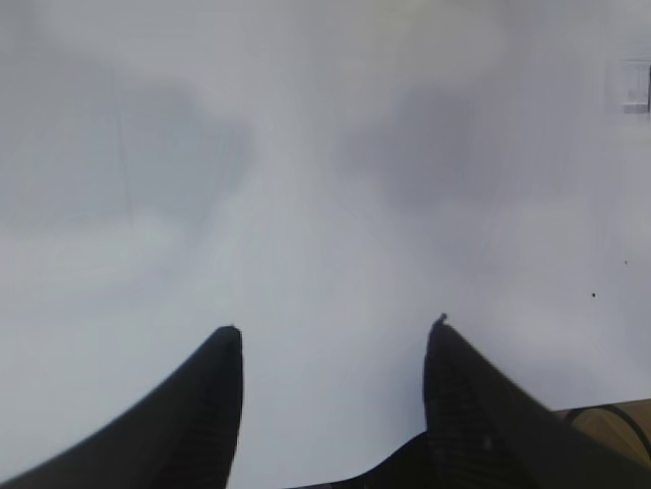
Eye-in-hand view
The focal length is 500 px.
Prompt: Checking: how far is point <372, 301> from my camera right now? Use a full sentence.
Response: Judging by eye, point <372, 301> is 0.272 meters from the camera.

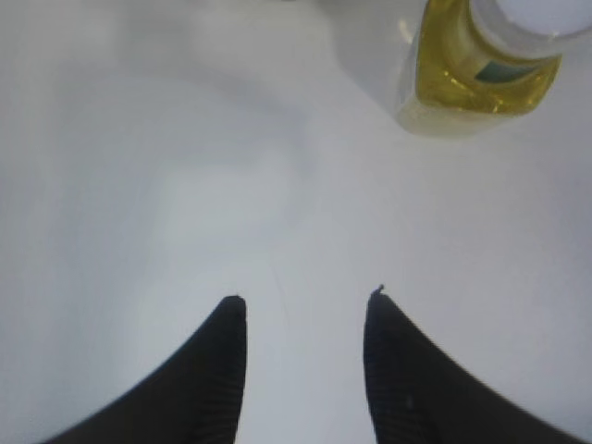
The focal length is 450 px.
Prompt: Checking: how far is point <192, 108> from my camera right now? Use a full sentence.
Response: Judging by eye, point <192, 108> is 0.361 meters from the camera.

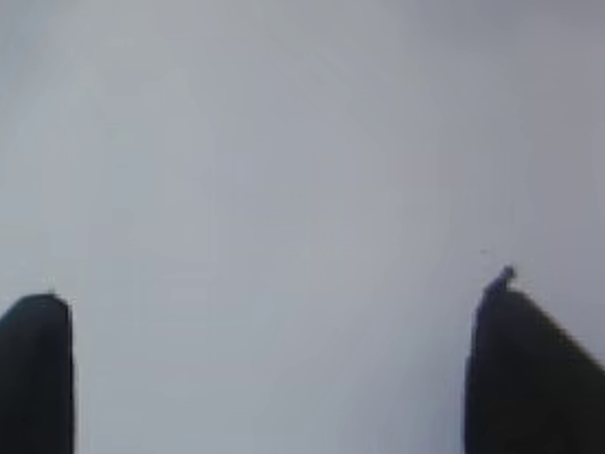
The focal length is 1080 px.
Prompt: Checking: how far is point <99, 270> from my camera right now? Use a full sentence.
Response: Judging by eye, point <99, 270> is 0.261 meters from the camera.

